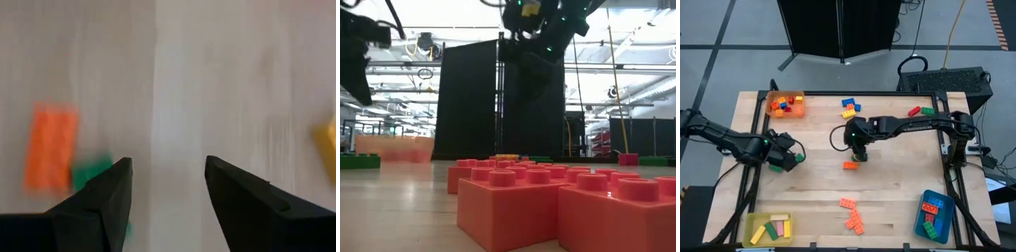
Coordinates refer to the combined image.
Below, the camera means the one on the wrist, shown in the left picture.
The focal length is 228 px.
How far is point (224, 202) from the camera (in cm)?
8.5
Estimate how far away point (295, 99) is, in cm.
22.3
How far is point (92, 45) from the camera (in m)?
0.202
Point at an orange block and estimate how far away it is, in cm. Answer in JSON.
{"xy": [50, 146], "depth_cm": 16.9}
